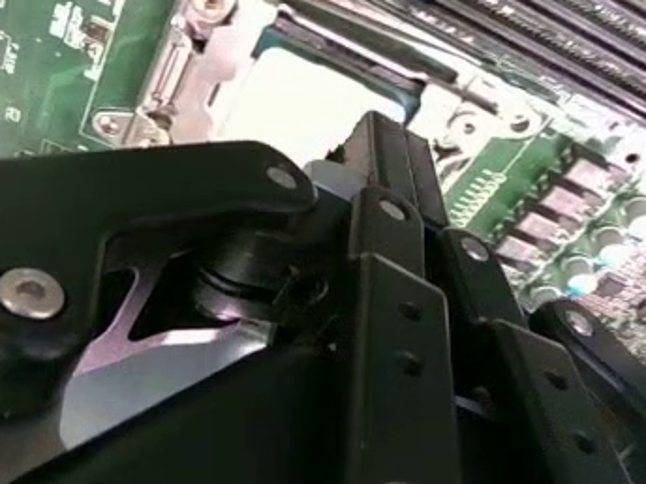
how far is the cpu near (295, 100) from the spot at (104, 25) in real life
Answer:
5.2 cm
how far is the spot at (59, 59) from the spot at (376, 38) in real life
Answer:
8.4 cm
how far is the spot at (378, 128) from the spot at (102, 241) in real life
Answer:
8.1 cm
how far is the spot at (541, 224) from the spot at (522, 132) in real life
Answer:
2.9 cm
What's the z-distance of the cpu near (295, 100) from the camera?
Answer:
18.4 cm
